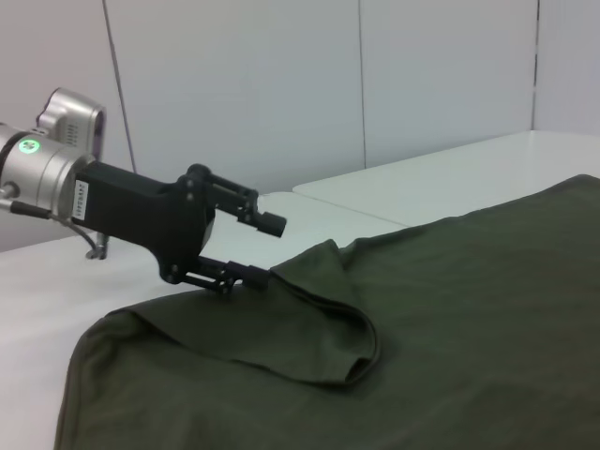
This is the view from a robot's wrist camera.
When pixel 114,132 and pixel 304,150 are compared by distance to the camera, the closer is pixel 114,132.
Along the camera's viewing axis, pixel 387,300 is 0.464 m out.
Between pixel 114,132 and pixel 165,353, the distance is 0.464 m.
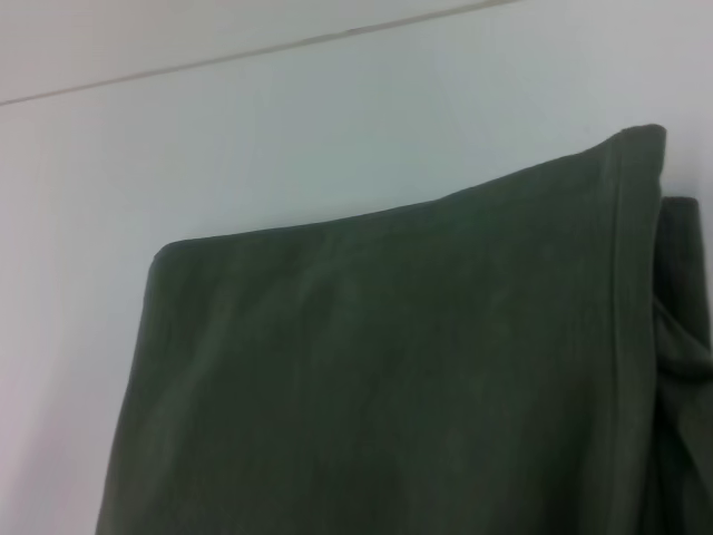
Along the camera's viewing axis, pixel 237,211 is 0.380 m out.
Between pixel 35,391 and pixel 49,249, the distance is 0.102 m.
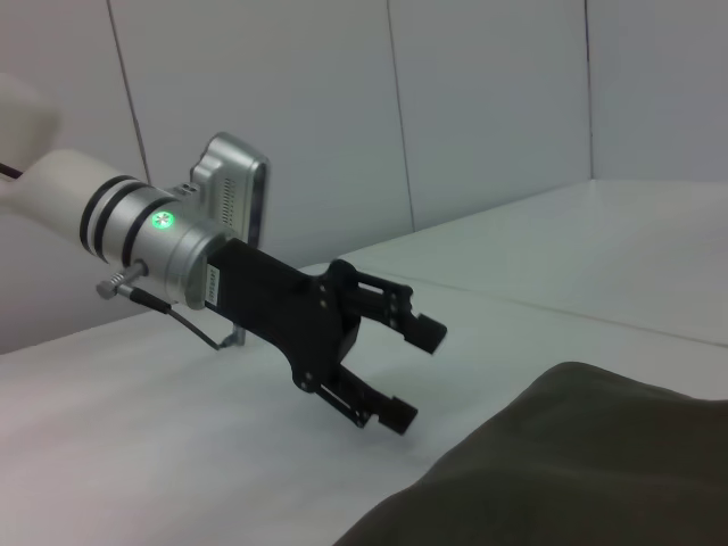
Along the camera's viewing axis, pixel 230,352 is 0.677 m out.
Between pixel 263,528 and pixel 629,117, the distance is 1.037 m.
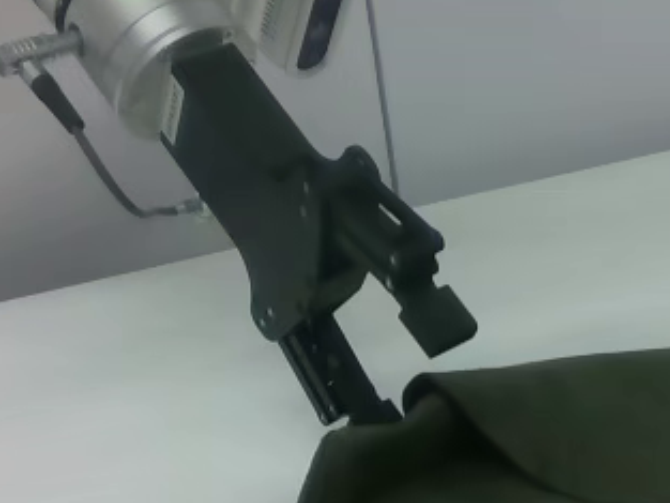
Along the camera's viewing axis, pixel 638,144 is 0.925 m out.
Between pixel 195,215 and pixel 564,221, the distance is 0.245 m.
